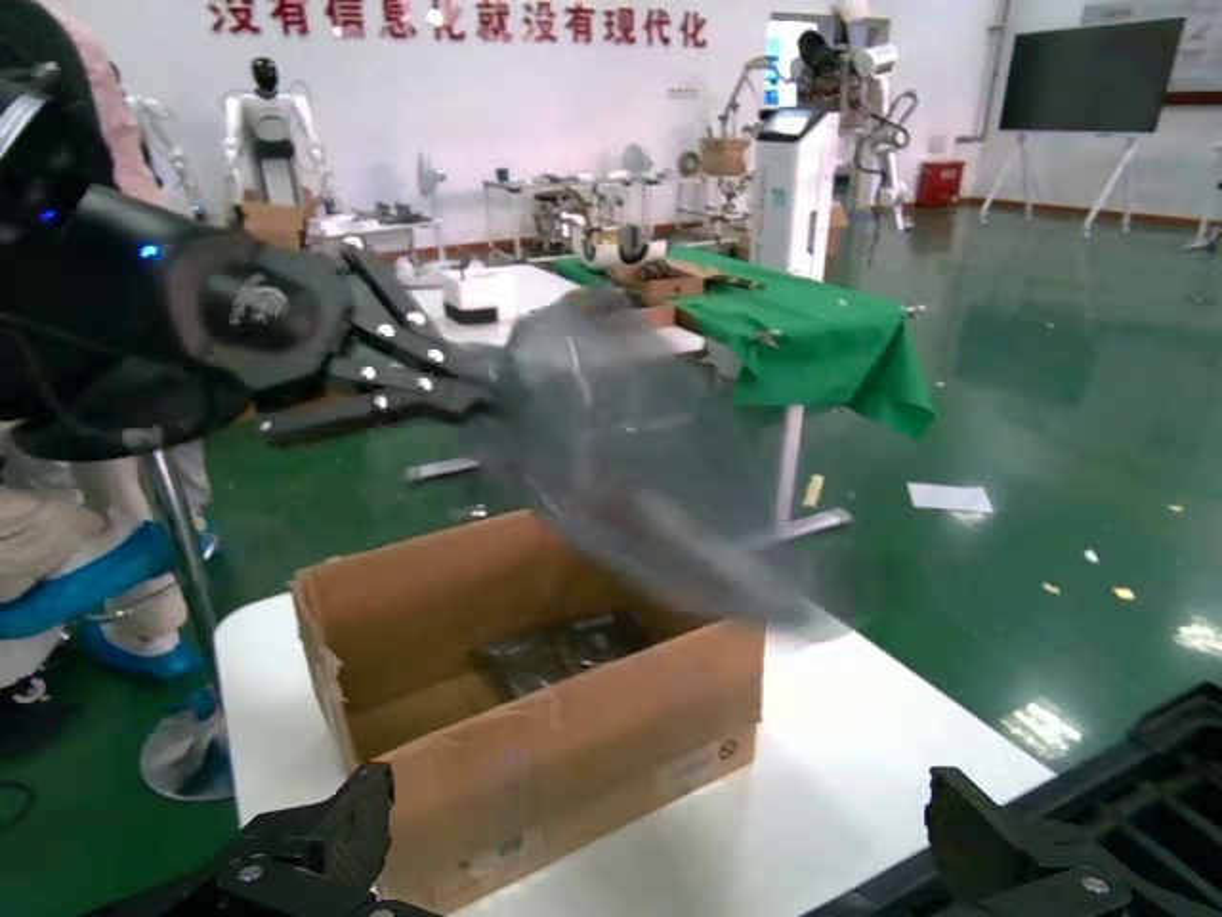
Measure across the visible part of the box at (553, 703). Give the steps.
Actual size ≈ 28.7 cm
Edge pixels: (488, 520), (601, 835)
Size in the image = sqrt((601 - 488)^2 + (835 - 520)^2) = 335 px
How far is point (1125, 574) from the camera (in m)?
2.132
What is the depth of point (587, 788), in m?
0.547
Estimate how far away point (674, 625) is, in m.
0.716
